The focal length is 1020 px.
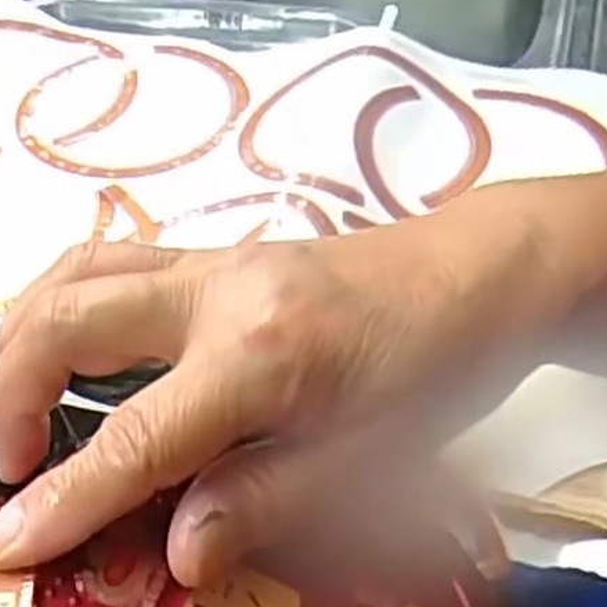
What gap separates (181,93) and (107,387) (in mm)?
424

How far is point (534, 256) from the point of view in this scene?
0.265m

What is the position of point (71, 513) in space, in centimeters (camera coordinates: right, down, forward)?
(-5.2, 4.7, 22.3)

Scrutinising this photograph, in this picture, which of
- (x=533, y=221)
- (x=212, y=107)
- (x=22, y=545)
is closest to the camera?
(x=22, y=545)

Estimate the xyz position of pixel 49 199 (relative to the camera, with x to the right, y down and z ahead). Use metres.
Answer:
(-0.143, -0.058, 0.563)

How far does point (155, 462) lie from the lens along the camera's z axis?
0.731 ft

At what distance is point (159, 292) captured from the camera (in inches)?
9.52

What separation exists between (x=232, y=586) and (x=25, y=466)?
0.060 meters

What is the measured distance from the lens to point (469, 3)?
876mm

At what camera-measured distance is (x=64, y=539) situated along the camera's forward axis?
0.223m

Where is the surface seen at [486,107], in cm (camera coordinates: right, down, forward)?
(10.2, -11.1, 60.5)

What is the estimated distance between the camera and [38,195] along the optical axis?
1.869ft

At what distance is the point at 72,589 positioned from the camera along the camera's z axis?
0.226m

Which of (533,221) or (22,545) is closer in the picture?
(22,545)

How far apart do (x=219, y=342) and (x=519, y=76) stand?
0.448 metres

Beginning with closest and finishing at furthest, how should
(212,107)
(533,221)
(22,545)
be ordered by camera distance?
(22,545) < (533,221) < (212,107)

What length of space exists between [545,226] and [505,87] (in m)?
0.367

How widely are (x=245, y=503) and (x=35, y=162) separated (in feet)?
1.319

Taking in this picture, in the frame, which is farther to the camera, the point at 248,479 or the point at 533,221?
the point at 533,221

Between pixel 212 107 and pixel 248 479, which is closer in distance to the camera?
pixel 248 479

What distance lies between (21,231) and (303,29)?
0.755 ft

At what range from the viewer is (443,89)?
23.95 inches

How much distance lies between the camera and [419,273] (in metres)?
0.251
